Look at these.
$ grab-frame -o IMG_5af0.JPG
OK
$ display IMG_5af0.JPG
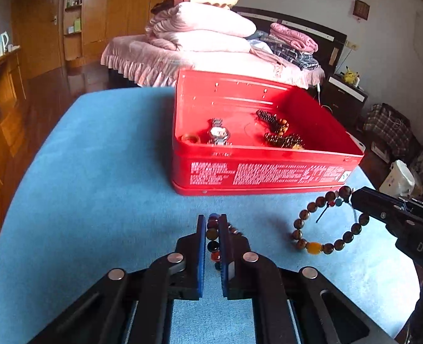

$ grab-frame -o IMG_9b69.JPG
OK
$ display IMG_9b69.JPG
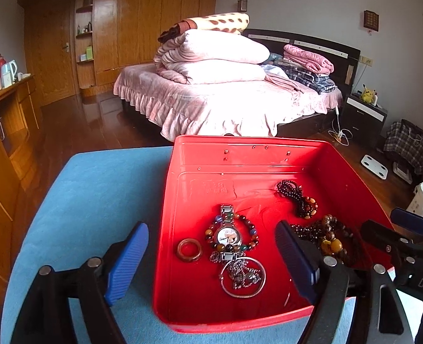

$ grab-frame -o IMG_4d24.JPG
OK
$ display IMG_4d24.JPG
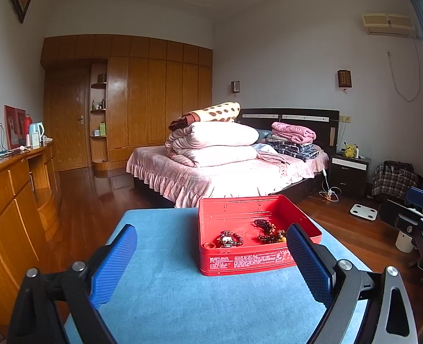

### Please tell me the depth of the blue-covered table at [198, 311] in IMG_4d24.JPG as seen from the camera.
~9.6 inches

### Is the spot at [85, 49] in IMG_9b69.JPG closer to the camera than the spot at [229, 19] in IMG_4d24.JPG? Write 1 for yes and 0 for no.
1

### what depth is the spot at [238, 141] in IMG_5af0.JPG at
~11.3 inches

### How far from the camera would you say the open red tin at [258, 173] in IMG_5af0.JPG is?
~7.5 inches

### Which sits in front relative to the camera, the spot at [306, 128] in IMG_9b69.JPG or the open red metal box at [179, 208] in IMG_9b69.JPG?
The open red metal box at [179, 208] in IMG_9b69.JPG

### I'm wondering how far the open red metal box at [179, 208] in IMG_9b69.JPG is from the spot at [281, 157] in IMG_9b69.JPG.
~6.9 inches

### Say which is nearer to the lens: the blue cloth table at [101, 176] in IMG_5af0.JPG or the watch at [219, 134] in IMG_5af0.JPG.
The blue cloth table

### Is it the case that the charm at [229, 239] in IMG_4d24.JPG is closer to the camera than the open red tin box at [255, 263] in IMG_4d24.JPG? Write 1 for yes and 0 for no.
0

